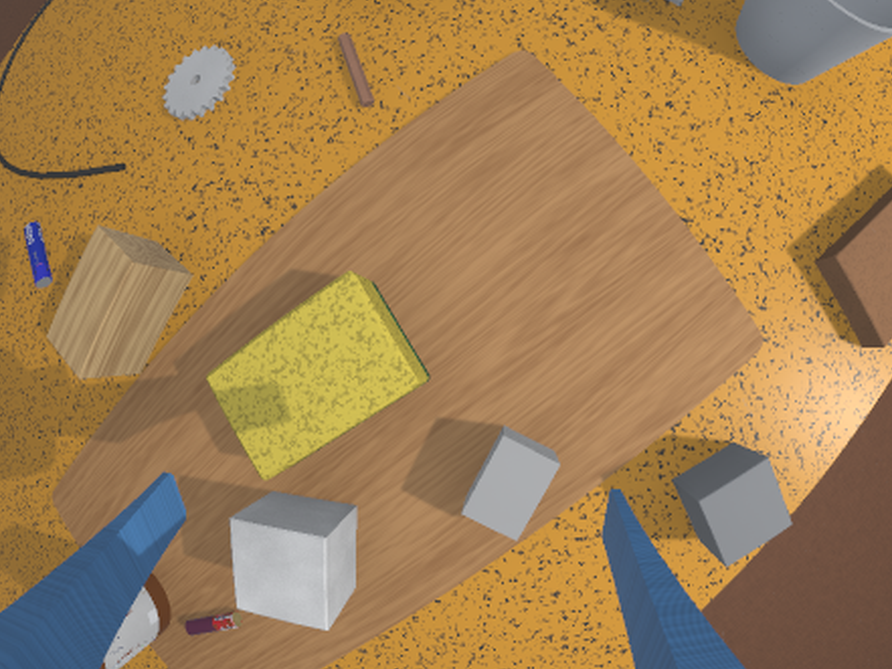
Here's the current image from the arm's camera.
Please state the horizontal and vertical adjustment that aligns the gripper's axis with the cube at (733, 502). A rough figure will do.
Shift it 140 millimetres right and 62 millimetres down.
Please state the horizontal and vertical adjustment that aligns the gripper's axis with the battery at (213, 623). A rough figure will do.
Shift it 143 millimetres left and 166 millimetres down.
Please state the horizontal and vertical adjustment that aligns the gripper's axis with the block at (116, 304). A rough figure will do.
Shift it 159 millimetres left and 27 millimetres up.
